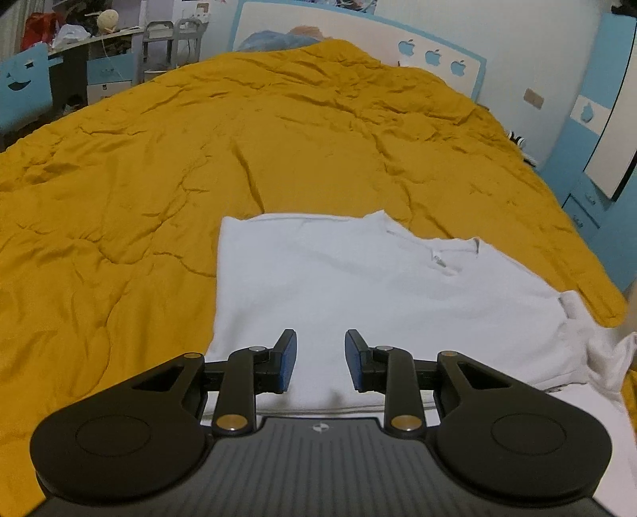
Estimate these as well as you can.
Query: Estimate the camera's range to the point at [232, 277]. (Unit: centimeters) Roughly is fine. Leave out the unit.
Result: 26
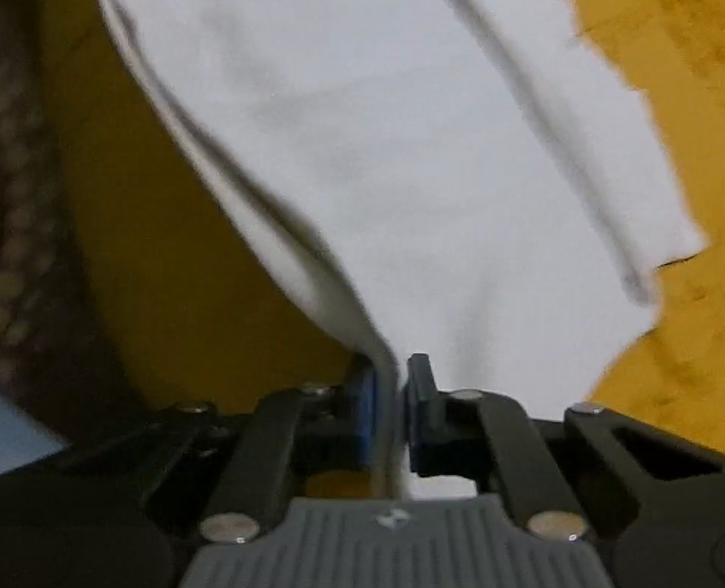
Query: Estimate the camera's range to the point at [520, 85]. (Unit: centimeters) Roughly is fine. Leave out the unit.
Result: 41
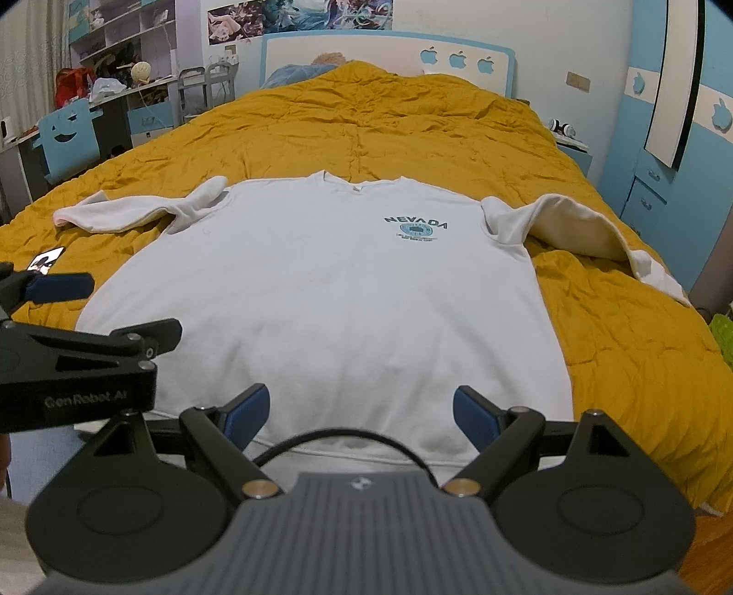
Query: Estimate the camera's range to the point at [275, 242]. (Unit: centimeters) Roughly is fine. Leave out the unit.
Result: 44
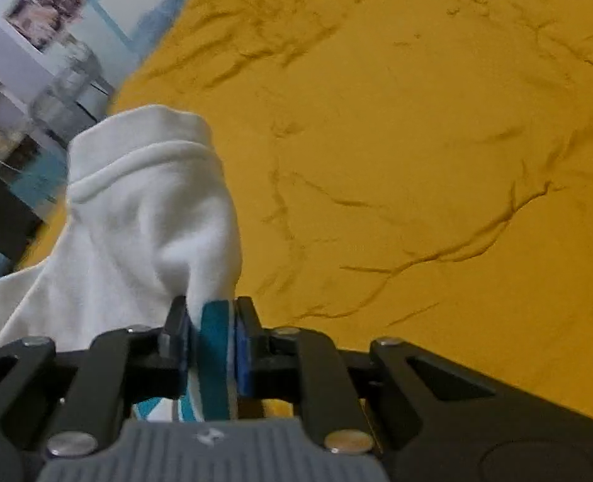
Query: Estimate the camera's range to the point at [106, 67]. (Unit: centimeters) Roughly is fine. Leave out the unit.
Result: 201
